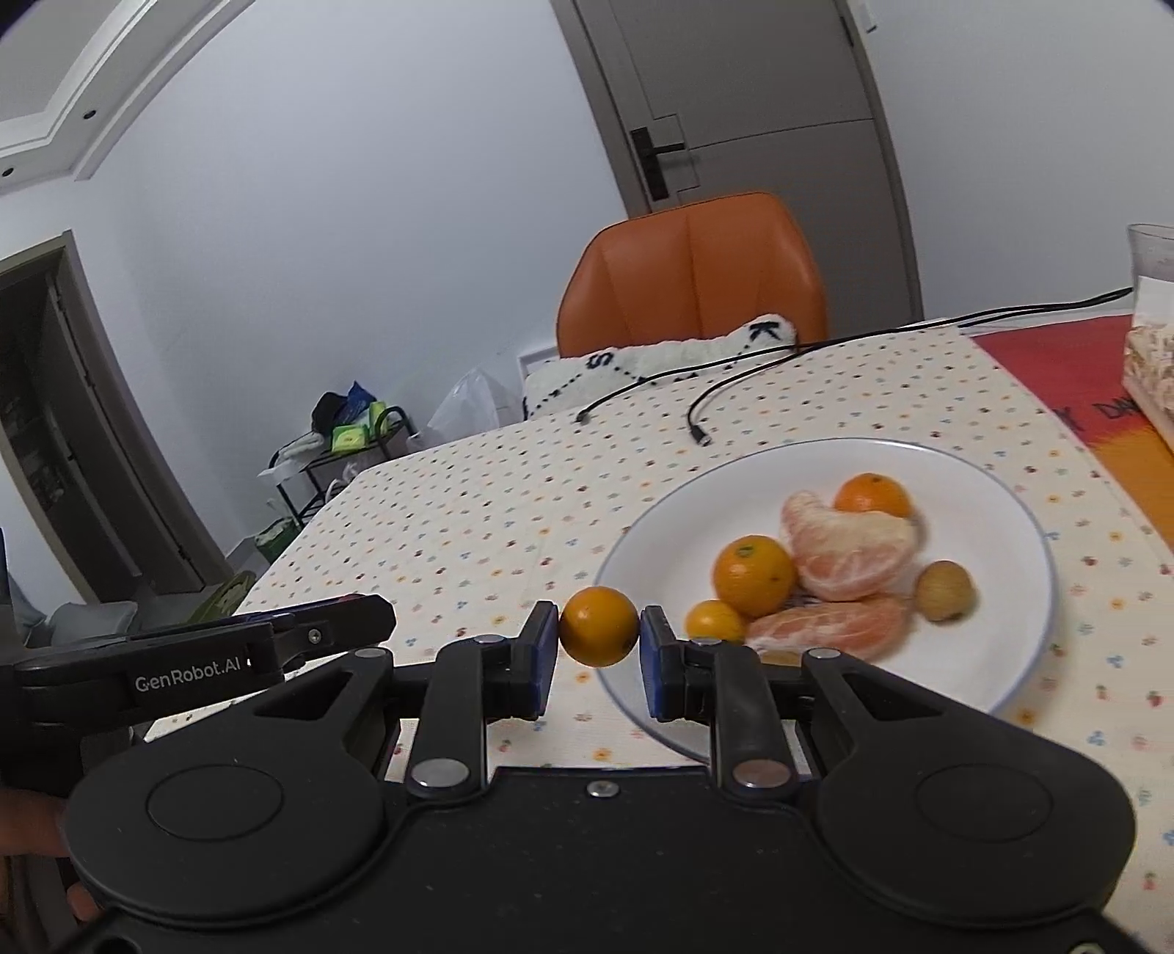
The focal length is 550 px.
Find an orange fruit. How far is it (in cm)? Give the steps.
Pixel: (752, 571)
Endpoints: (720, 551), (787, 596)
Size in pixels = √((787 − 720)² + (596 − 551)²) = 81 px
True size ≈ 3.7 cm
Depth = focal length × true size ÷ size in pixels = 550 × 3.7 ÷ 81 = 25.1 cm
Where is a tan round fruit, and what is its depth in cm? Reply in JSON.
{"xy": [943, 594], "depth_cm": 19.2}
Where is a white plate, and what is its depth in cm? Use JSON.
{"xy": [976, 660], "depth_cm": 17.0}
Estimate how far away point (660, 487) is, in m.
0.388
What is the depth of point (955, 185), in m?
1.024
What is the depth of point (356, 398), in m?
1.881
